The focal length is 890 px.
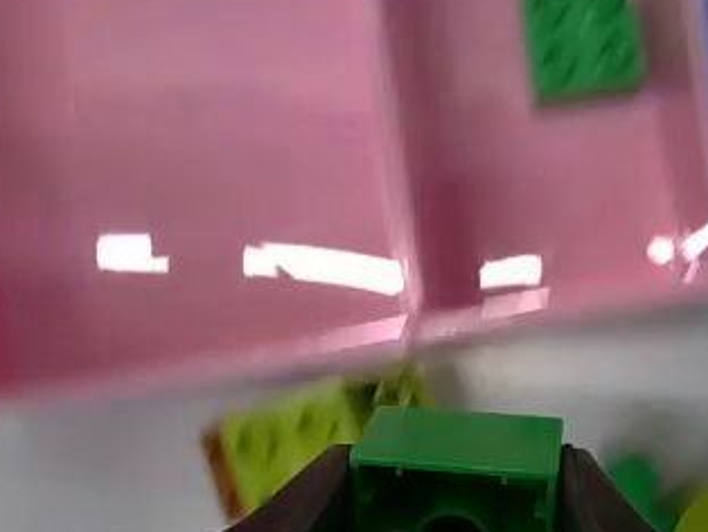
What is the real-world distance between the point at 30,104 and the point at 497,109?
0.15m

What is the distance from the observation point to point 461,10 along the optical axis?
275 mm

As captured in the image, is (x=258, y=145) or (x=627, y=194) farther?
(x=258, y=145)

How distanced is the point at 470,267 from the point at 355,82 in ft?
0.22

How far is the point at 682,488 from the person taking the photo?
0.25 metres

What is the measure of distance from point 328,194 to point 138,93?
2.74 inches

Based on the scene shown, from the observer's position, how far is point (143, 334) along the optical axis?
292mm

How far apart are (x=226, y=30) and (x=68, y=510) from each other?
0.531 feet

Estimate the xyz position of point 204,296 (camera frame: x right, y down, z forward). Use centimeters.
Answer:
(-4.6, 1.0, 28.9)

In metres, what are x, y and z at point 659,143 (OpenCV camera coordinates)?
(0.091, -0.037, 0.258)

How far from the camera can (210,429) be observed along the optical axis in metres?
0.28

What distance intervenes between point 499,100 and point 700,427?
116 mm

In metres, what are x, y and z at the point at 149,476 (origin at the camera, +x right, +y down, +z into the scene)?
(-0.065, 0.068, 0.291)

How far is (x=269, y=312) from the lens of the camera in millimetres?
283

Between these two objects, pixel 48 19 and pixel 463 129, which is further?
pixel 48 19

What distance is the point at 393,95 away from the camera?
0.686ft

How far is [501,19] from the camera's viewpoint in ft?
0.89

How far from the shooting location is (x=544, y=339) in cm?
26.5

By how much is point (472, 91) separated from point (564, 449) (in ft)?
0.52

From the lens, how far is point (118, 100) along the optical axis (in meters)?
0.30

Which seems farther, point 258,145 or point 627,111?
point 258,145

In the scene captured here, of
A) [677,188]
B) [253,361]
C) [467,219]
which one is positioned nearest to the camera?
[253,361]

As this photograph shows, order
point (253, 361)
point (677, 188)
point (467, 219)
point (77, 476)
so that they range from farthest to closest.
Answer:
point (77, 476) > point (467, 219) > point (677, 188) > point (253, 361)
